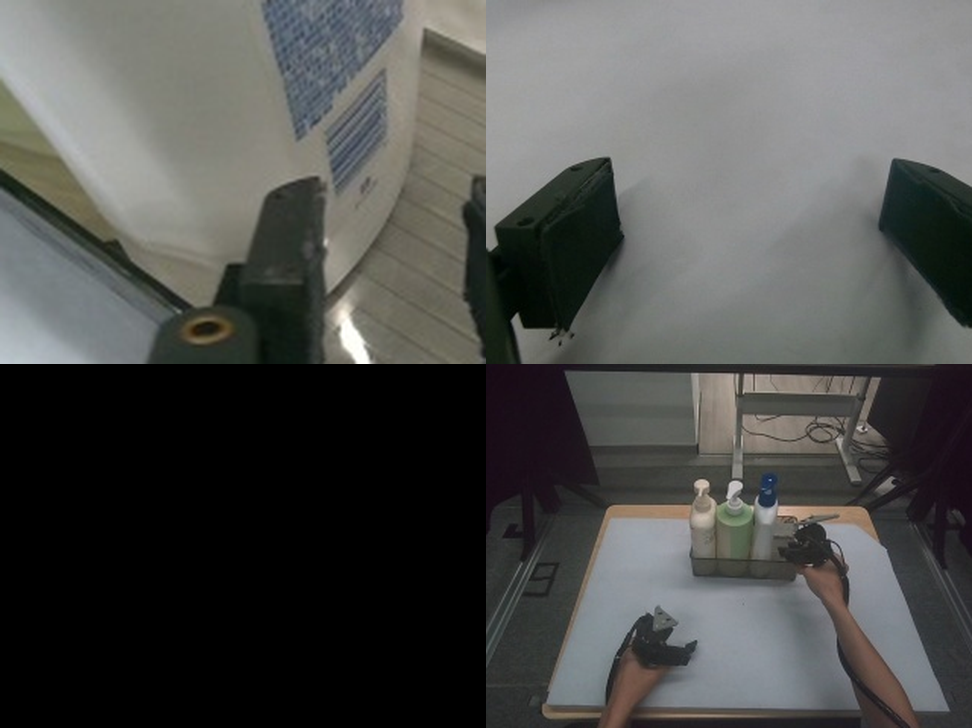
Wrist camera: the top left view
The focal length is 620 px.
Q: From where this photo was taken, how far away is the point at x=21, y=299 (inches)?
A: 8.4 in.
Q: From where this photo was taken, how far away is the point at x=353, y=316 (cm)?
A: 18.6 cm.
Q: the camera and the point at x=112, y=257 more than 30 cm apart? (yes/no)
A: No.
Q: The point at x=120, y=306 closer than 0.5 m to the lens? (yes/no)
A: Yes.
